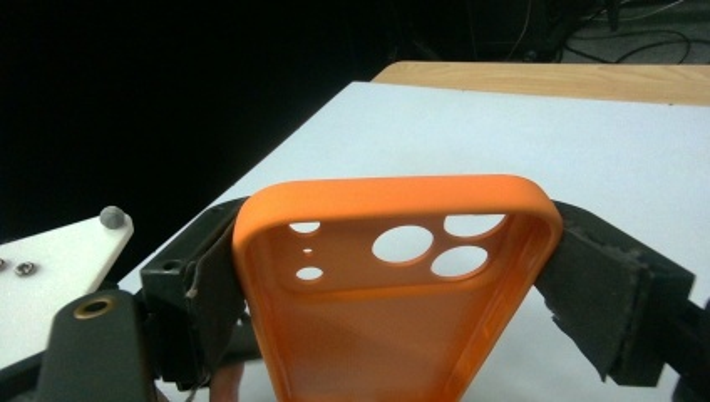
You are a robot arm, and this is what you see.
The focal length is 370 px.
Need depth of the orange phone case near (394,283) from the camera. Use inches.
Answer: approx. 3.7 in
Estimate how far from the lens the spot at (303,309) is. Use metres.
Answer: approx. 0.094 m
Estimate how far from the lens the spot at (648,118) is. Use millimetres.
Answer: approx. 305 mm
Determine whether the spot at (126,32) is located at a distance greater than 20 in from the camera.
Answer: yes
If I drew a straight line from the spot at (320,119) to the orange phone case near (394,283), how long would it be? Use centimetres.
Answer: approx. 45.3 cm
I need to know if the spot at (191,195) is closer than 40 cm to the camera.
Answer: no
